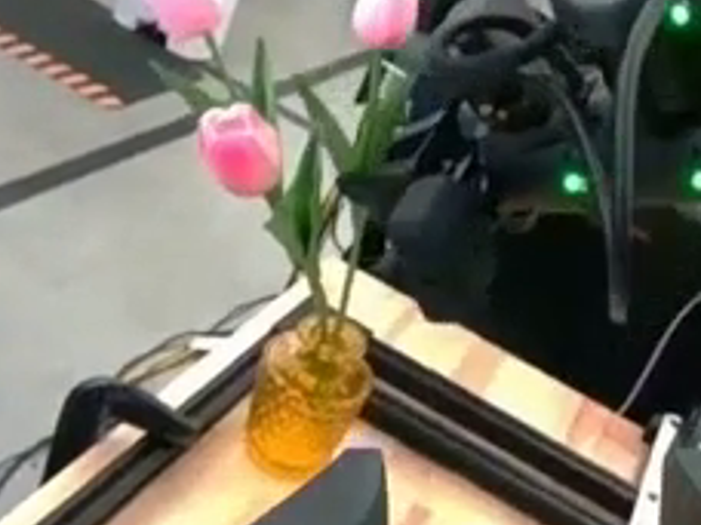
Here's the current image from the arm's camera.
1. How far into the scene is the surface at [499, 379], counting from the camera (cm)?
81.0 centimetres
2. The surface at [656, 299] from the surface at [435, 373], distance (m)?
0.340 metres
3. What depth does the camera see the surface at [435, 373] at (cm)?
76.9 centimetres
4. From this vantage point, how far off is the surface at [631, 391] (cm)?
100.4 centimetres
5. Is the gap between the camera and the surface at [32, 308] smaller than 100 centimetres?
No
